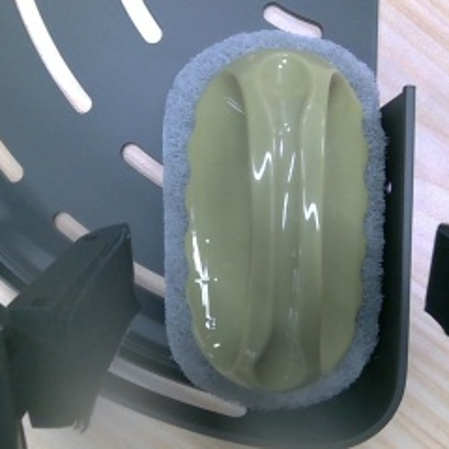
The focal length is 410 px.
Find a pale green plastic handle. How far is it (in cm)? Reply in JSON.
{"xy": [275, 199], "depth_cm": 12.1}
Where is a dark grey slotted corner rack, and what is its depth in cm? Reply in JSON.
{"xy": [0, 238], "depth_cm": 16.8}
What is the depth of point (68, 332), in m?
0.067
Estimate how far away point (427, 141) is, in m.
0.170
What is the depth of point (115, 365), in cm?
17.4
